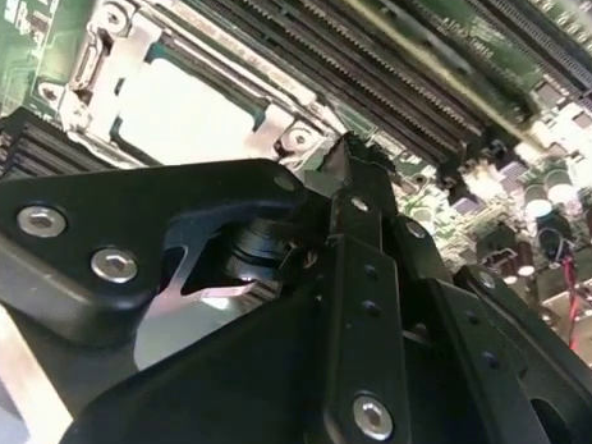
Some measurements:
direct distance the surface at <426, 122>–the surface at <584, 105>	0.05 meters
the surface at <430, 158>/the surface at <179, 270> farther from lens	the surface at <430, 158>
direct distance the surface at <326, 134>–the surface at <179, 270>	0.09 meters
nearest pick (the surface at <584, 105>, the surface at <426, 122>)	the surface at <584, 105>
depth to the surface at <220, 195>	0.10 meters
